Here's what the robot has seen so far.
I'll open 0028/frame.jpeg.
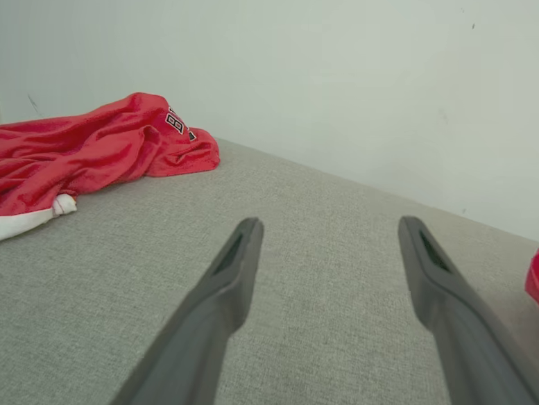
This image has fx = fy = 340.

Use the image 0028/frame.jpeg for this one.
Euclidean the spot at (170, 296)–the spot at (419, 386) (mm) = 165
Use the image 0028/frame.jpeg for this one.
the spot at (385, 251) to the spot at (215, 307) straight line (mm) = 262
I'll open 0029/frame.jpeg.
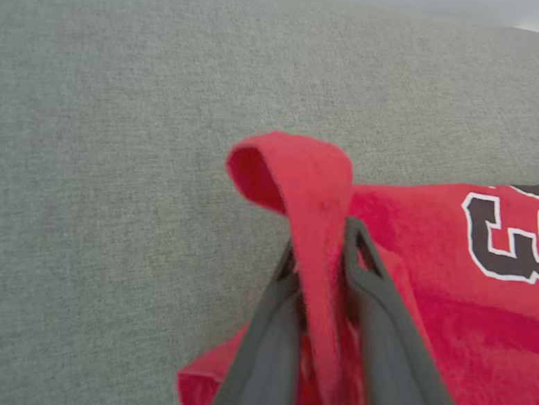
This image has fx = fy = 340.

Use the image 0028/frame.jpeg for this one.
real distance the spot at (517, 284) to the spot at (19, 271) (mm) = 404
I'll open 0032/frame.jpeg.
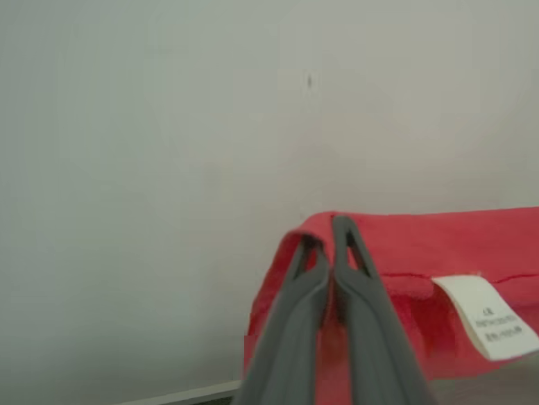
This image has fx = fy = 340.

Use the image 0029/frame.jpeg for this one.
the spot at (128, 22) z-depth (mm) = 202
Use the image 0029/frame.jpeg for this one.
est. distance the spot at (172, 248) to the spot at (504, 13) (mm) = 697
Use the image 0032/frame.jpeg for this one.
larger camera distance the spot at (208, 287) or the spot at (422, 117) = spot at (208, 287)
